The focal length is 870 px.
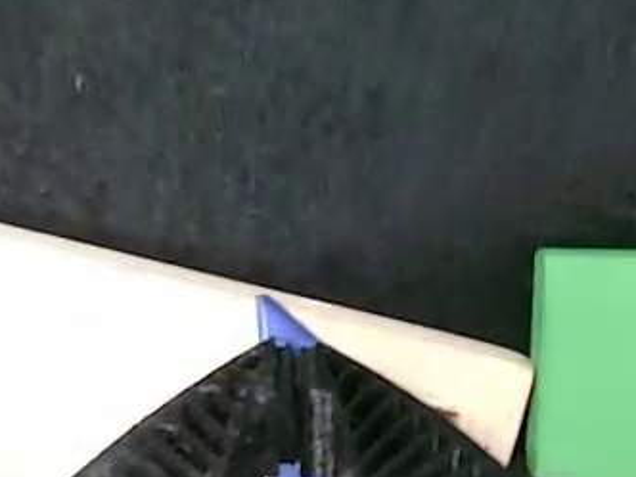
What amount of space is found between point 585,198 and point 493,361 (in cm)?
3.0

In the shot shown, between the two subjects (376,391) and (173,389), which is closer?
(376,391)

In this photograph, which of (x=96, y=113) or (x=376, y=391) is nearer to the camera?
(x=376, y=391)

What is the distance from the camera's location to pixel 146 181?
0.461ft

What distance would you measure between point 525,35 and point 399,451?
6.7 cm

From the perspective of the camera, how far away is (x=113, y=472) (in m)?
0.101

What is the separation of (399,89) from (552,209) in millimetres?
31

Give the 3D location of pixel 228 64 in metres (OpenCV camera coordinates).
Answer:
(-0.014, -0.027, 0.137)

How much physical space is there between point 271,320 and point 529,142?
0.049 m

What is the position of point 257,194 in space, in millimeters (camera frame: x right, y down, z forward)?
(-10, -7, 140)

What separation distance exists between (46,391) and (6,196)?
3.2cm

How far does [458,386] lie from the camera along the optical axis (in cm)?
13.3

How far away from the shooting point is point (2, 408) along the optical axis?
14.5 cm

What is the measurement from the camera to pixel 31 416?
0.476 feet

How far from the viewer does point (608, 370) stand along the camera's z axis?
0.131 meters

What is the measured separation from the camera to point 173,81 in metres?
0.138

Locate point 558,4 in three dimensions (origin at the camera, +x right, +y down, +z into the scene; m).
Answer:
(0.037, -0.036, 0.134)

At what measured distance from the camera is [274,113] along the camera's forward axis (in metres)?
0.138

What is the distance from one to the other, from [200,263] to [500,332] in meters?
0.050

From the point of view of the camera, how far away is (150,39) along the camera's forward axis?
0.138 metres
